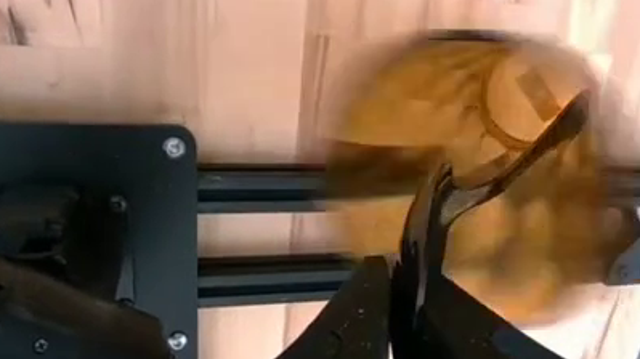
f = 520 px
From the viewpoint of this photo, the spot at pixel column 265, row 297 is 11 in away.
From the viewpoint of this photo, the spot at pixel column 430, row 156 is 12 in away.
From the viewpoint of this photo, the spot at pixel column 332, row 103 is 11 in away.
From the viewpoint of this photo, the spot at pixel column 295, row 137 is 11 in away.
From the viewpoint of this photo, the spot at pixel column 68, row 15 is 9 in away.
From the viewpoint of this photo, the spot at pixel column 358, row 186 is 11 in away.
